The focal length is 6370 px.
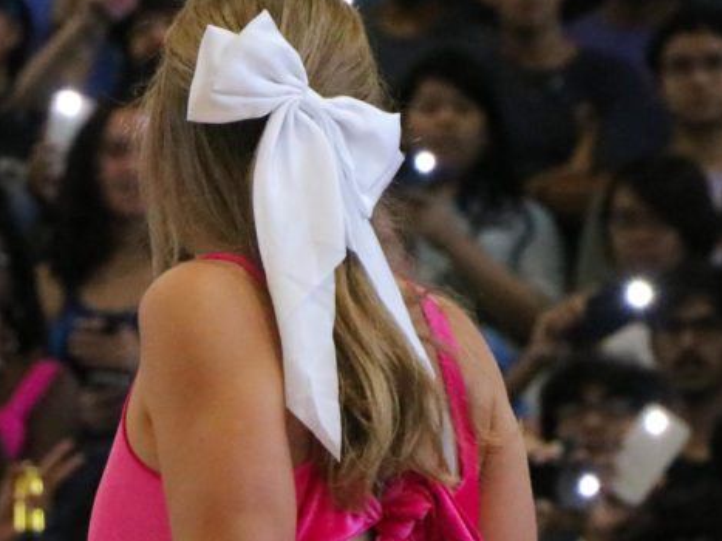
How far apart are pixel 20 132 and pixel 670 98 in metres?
1.60

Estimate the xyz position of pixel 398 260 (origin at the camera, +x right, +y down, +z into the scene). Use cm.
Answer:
(4, -1, 604)

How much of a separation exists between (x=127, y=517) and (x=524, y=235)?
781 cm

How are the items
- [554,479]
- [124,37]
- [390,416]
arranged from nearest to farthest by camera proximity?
[390,416] < [554,479] < [124,37]

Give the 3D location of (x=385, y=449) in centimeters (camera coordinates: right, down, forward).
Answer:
(2, 15, 537)

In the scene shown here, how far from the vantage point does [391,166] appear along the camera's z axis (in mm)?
5613

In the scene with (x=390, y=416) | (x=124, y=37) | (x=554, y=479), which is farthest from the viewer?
(x=124, y=37)

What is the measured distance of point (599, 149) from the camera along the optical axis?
1406 centimetres

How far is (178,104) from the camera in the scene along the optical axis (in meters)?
5.48

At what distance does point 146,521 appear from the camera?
5522mm

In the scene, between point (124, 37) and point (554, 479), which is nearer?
point (554, 479)

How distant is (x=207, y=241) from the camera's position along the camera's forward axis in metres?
5.52

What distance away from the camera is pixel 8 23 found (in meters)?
14.7

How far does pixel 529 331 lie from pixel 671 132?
3.59 ft

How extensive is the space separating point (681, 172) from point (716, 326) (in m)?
0.75

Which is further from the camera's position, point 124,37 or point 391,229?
point 124,37

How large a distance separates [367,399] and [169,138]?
311 millimetres

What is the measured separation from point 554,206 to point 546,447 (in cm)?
226

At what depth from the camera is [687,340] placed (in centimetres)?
1221

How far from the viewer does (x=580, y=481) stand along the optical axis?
11.4 meters

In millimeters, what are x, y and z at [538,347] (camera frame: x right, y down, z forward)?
(344, 148, 12343)

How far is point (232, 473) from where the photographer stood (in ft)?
17.3

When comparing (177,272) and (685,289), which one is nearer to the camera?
(177,272)
